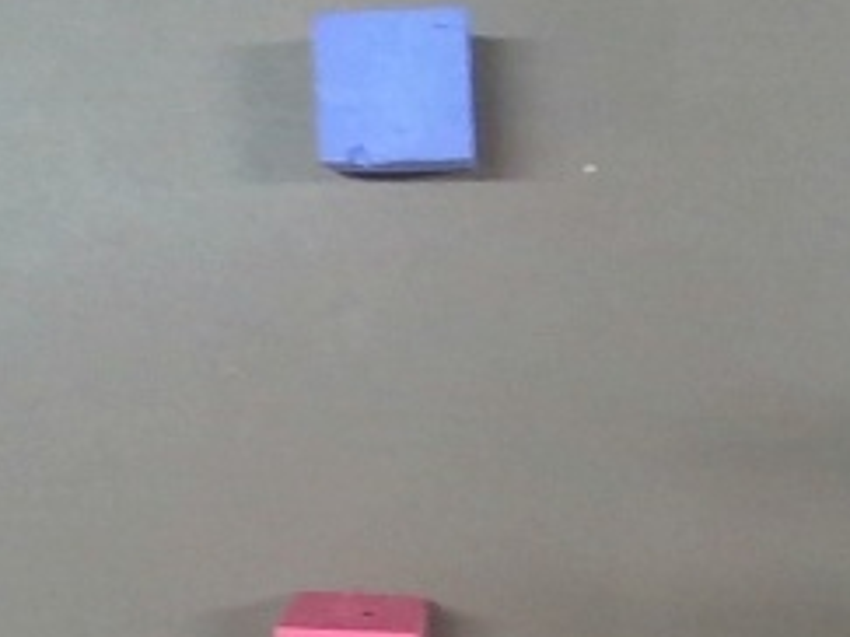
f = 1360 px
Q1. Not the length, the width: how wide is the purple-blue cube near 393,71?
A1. 0.061 meters

